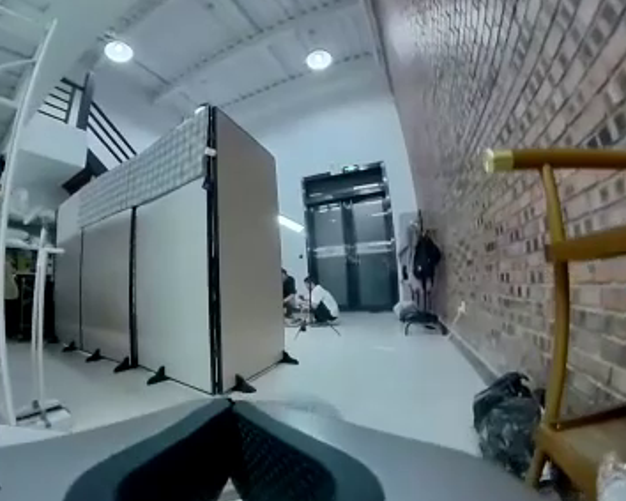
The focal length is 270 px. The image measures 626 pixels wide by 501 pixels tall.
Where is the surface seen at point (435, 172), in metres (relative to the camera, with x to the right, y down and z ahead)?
(1.343, -0.827, 2.883)

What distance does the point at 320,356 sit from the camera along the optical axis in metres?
2.285

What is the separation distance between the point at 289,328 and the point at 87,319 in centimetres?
264.5

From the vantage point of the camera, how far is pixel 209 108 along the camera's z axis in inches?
58.88

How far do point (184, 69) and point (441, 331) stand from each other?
7117mm

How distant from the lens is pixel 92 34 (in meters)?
1.247

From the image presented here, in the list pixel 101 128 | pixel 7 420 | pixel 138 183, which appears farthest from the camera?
pixel 101 128

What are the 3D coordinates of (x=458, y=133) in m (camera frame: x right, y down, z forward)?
(1.042, -0.798, 1.795)

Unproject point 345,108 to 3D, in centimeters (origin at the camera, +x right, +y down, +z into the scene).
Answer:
(85.2, -318.3, 588.7)

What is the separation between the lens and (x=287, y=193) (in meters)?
6.148

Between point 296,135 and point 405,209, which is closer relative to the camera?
point 405,209

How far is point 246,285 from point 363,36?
242.69 inches

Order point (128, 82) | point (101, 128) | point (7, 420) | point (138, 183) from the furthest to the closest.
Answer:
point (128, 82)
point (101, 128)
point (138, 183)
point (7, 420)

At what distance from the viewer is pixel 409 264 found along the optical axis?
3.372 m

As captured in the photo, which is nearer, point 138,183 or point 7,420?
point 7,420

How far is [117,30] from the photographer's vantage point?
346.1 cm

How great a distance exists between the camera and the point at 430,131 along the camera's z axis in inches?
107.32

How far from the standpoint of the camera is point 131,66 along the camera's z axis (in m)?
4.358

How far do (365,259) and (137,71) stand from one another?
6.577 metres

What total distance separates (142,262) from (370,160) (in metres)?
5.095

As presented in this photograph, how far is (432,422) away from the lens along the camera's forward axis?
1088 millimetres

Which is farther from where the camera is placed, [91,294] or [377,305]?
[377,305]

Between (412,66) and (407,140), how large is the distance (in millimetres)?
2266
